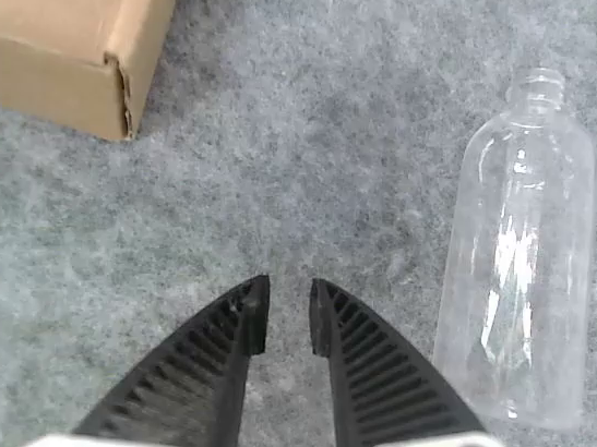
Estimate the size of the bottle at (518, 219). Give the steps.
True span ~ 13.2 cm
Endpoints: (505, 418), (528, 69)
Span in pixels = sqrt((528 - 505)**2 + (418 - 69)**2) = 350 px
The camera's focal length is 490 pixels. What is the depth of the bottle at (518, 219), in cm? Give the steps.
Distance = focal length * true span / span in pixels = 490 * 13.2 / 350 = 18.5 cm
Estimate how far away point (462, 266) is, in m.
0.173
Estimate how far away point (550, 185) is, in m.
0.191
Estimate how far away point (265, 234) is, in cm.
15.4
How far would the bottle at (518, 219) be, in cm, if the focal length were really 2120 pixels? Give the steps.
Distance = focal length * true span / span in pixels = 2120 * 13.2 / 350 = 80.0 cm
